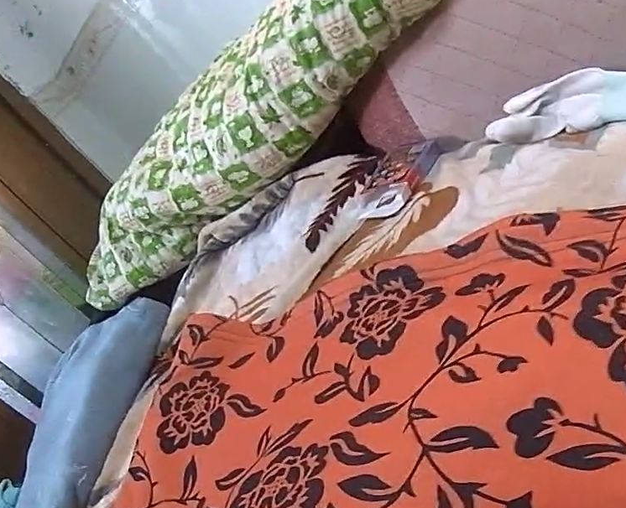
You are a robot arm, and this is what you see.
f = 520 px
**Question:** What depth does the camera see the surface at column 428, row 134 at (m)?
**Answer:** 0.549m

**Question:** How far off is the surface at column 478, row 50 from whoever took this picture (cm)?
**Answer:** 47.1cm

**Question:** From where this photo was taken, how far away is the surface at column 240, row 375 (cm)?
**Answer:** 39.2cm

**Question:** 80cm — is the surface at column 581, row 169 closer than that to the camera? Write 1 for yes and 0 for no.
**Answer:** 1

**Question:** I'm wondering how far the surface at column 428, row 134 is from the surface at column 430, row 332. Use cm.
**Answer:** 33.1cm

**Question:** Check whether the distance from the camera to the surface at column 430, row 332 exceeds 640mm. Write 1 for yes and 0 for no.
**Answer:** 0

